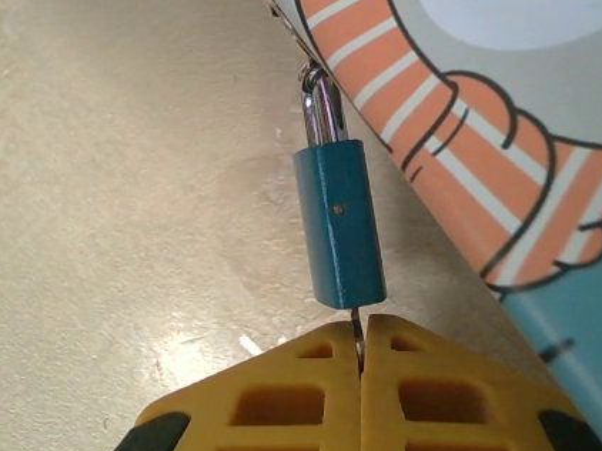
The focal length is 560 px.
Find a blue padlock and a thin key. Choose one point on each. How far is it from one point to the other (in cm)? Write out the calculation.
Blue padlock: pixel (340, 223), depth ≈ 8.5 cm
Thin key: pixel (355, 326), depth ≈ 8.8 cm
Gap across the image ≈ 1.7 cm
Depth gap = 8.8 - 8.5 = 0.3 cm
Distance = √(gap across the image² + depth gap²) = √(1.7² + 0.3²) = 1.7 cm
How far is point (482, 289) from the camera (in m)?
0.11
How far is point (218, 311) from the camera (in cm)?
12.5
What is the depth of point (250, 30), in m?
0.14
